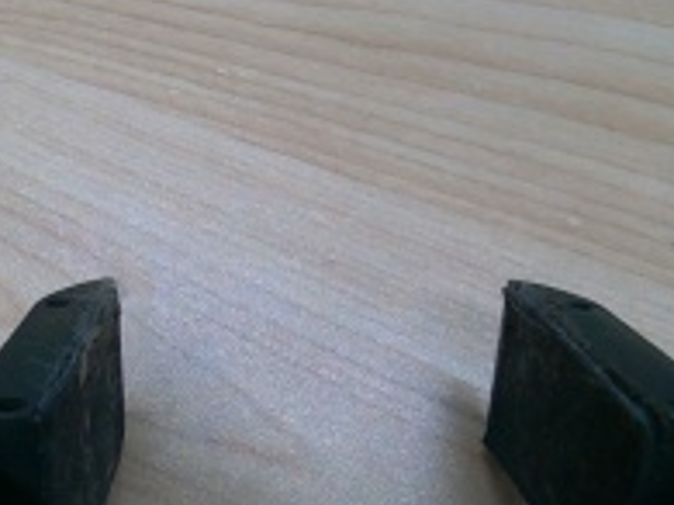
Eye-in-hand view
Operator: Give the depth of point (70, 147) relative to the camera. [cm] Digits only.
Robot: 13.1
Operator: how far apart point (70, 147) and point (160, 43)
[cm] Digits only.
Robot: 3.0
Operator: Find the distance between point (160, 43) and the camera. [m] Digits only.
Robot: 0.148
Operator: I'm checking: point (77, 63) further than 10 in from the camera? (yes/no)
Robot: no
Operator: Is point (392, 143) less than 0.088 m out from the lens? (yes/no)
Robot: no
